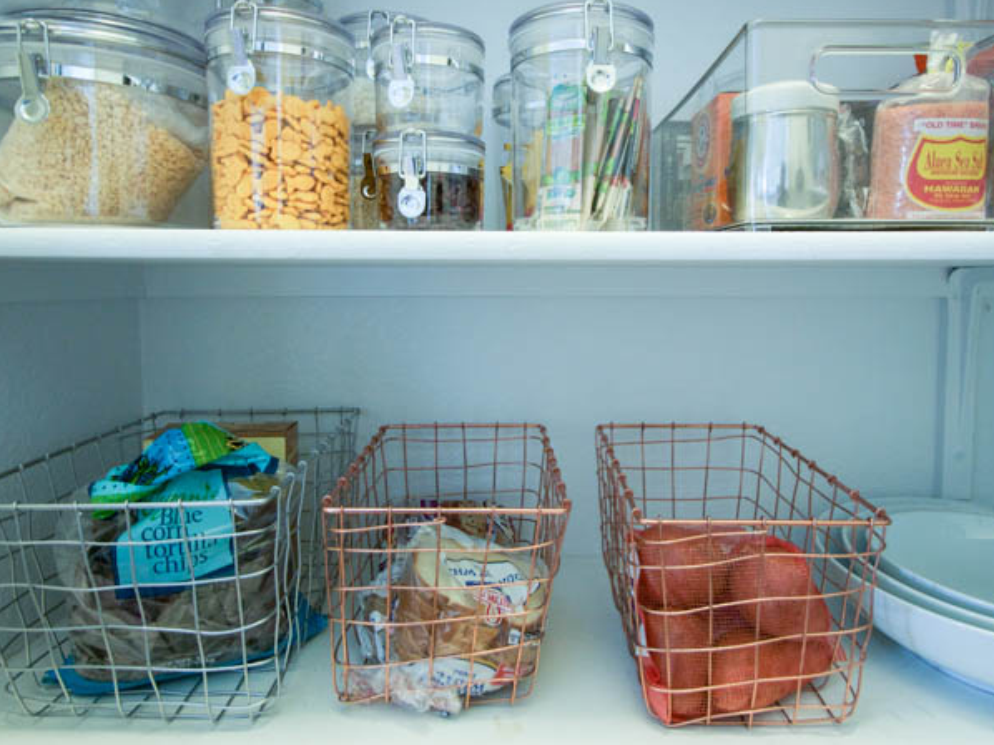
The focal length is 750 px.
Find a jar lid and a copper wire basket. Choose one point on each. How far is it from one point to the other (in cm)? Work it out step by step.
Jar lid: at (83, 35), depth ≈ 58.5 cm
Copper wire basket: at (735, 574), depth ≈ 59.8 cm
Offset in the image plane ≈ 66.7 cm
Depth offset = 59.8 - 58.5 = 1.3 cm
Distance = √(offset in the image plane² + depth offset²) = √(66.7² + 1.3²) = 66.7 cm
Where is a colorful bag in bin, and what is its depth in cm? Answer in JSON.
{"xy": [173, 569], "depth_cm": 58.3}
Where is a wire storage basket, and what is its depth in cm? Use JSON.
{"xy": [123, 561], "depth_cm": 58.3}
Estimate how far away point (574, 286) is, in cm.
86.6
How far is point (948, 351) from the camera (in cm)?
87.1
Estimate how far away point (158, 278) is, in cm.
85.6
